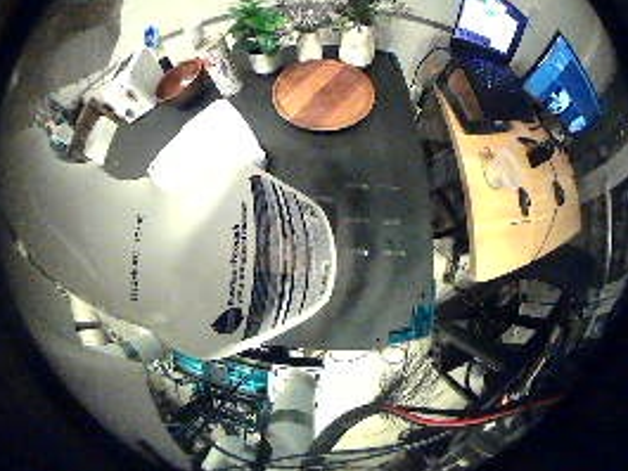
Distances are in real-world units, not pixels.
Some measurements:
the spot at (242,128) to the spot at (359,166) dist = 30 cm
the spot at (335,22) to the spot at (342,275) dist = 57 cm
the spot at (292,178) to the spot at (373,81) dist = 39 cm
